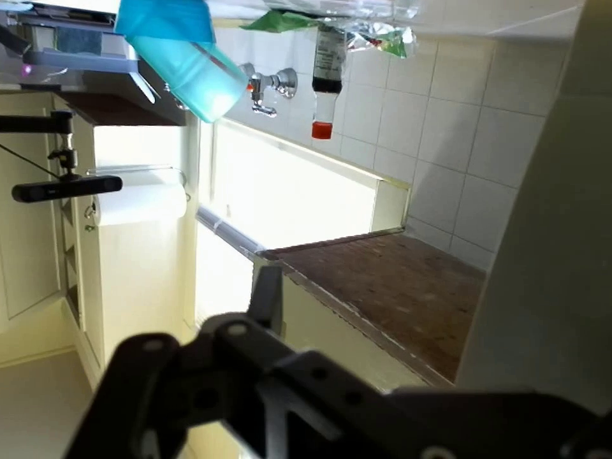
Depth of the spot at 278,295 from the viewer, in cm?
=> Estimated at 14 centimeters.
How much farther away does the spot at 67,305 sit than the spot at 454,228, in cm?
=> The gap is 163 centimeters.
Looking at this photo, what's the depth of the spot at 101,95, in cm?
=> The depth is 199 centimeters.
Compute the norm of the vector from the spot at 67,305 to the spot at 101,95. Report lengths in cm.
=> Just about 111 centimeters.
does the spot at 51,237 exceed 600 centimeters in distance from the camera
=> no
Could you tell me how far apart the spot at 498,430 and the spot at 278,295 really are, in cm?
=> Estimated: 7 centimeters.
